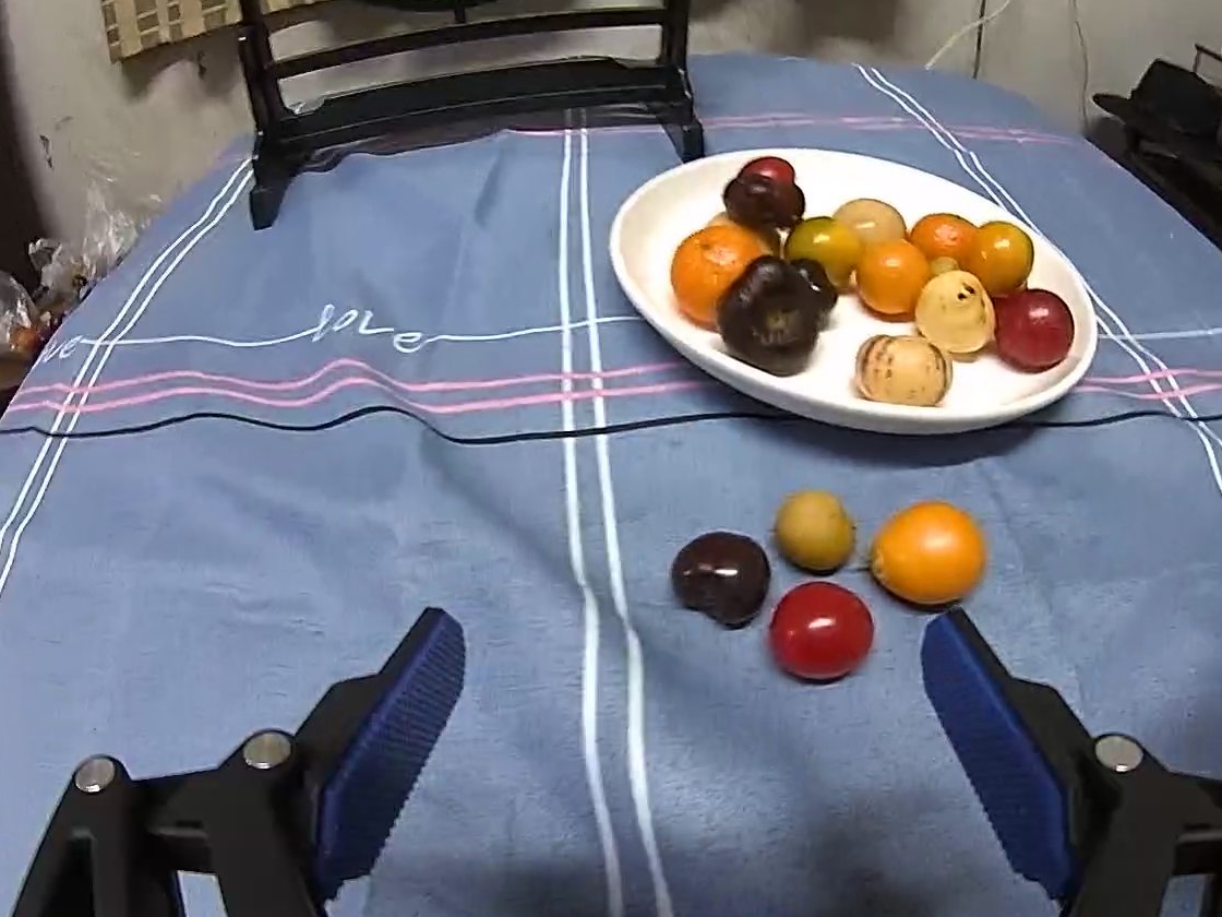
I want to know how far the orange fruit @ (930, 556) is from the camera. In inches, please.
8.1 in

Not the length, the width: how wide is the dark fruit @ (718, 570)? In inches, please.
1.3 in

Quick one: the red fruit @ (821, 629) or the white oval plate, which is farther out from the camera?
the white oval plate

